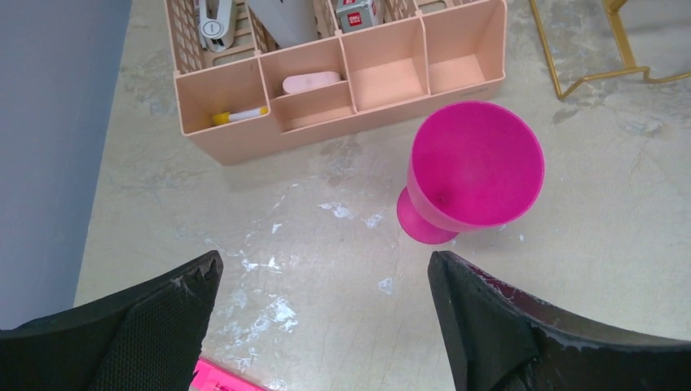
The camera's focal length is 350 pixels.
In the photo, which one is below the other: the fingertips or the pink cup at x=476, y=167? In the photo, the fingertips are below the pink cup at x=476, y=167.
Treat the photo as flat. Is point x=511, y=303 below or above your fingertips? In the photo, point x=511, y=303 is below the fingertips.
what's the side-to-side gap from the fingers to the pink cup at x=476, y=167 0.109 metres right or so.
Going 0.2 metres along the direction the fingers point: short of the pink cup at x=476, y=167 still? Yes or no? no
